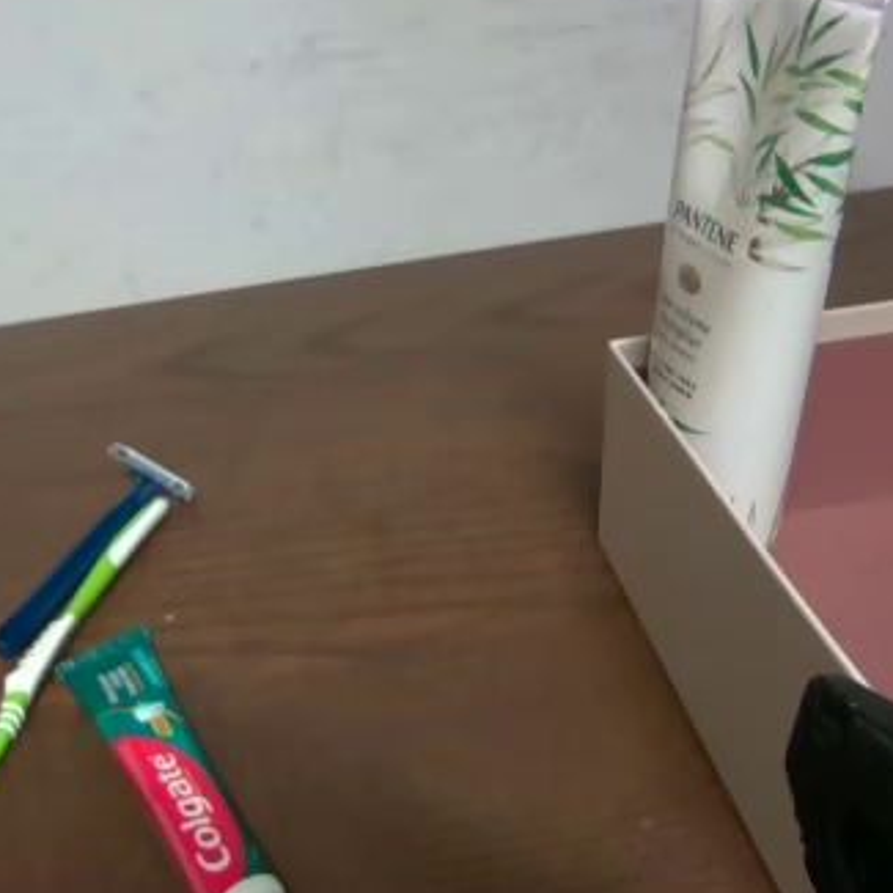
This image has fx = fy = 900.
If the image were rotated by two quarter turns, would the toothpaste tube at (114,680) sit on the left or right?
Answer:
right
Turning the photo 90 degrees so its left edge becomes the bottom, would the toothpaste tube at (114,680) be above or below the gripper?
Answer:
below
